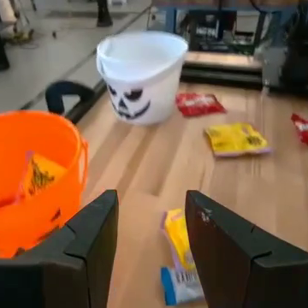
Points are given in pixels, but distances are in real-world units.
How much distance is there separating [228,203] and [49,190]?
0.222m

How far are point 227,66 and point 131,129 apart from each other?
0.295 meters

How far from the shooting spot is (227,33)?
2.866m

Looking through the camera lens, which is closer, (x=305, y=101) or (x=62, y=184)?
(x=62, y=184)

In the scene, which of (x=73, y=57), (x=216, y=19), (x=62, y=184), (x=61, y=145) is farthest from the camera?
(x=73, y=57)

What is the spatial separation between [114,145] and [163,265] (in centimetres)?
21.2

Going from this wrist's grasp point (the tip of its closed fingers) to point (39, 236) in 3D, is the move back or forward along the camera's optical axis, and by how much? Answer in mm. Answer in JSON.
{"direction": "forward", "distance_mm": 114}

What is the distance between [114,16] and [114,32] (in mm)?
759

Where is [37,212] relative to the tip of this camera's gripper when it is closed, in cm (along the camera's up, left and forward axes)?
(-2.5, 9.0, 9.6)

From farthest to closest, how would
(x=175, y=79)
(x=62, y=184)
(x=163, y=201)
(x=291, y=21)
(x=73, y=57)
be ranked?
(x=73, y=57), (x=291, y=21), (x=175, y=79), (x=163, y=201), (x=62, y=184)

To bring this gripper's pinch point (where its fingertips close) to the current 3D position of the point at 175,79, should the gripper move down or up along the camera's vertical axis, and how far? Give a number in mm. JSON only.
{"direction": "up", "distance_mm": 138}

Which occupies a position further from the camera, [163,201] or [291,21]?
[291,21]

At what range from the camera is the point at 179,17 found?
1692 millimetres

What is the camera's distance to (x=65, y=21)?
4263 mm

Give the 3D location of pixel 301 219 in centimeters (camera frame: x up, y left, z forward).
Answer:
(-7.5, -16.7, 32.8)

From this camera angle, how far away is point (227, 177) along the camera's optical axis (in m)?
0.380

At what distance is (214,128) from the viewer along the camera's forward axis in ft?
1.491

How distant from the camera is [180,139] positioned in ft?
1.464

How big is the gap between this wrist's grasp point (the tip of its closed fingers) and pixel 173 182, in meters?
0.264

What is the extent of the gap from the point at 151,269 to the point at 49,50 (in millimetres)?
3535

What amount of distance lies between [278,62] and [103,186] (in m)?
0.476

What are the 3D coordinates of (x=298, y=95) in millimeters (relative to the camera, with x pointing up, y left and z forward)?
(112, -273, 552)

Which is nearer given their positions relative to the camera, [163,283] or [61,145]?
[163,283]

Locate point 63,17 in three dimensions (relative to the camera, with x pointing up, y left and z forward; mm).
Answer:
(2243, 1486, 4433)

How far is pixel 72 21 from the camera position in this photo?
425.7 cm

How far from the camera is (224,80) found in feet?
1.921

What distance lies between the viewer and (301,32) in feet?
1.597
